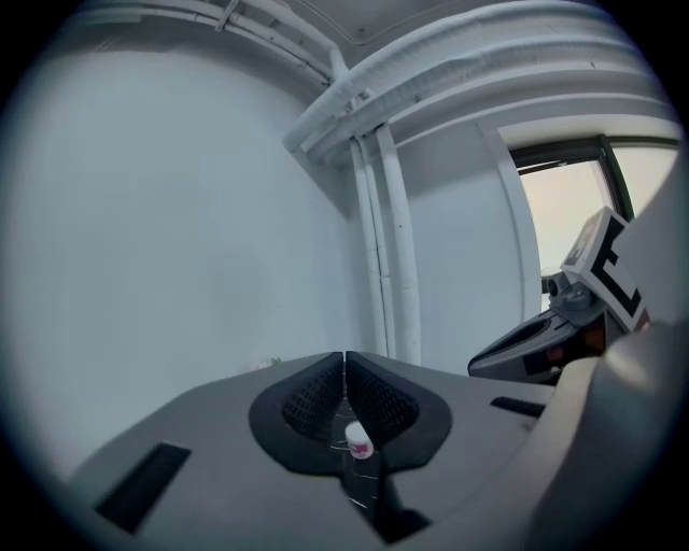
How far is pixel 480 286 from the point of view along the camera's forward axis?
0.748m

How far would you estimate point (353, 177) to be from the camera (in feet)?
4.165

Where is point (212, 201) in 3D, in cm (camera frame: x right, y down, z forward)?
(-60.7, -33.5, 59.3)

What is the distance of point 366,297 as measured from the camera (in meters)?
1.251

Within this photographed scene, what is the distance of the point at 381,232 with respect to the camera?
89.7cm

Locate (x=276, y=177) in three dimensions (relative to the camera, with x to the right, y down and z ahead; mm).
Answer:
(-413, -589, 857)

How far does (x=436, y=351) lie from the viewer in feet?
3.031

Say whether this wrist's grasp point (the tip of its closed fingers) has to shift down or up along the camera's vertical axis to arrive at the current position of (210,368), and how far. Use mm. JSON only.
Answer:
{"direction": "down", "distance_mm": 347}

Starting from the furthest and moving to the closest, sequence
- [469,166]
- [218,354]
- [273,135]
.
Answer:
[273,135] → [469,166] → [218,354]

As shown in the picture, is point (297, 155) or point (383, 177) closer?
point (383, 177)

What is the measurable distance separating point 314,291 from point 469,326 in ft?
3.158

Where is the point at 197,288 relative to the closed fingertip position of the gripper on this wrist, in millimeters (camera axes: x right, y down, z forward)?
(-609, 7, 423)

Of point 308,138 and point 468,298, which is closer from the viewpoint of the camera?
point 468,298

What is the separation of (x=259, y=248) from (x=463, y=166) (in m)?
1.242

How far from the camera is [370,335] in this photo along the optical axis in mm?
1248

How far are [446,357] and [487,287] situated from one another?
0.506m

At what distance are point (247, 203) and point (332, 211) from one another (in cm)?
63.8

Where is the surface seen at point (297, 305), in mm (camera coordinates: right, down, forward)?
(-267, 176, 900)

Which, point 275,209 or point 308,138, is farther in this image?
point 308,138

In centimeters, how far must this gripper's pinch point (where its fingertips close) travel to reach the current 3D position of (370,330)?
122.0

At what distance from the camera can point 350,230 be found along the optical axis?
4.336 ft

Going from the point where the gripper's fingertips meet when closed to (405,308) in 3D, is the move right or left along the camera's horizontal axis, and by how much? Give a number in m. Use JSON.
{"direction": "right", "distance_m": 0.311}

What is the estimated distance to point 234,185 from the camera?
671mm

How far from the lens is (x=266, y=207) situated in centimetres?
80.6

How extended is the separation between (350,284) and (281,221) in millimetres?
687

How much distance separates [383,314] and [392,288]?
16.2cm

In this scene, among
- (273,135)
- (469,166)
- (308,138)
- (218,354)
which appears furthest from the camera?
(308,138)
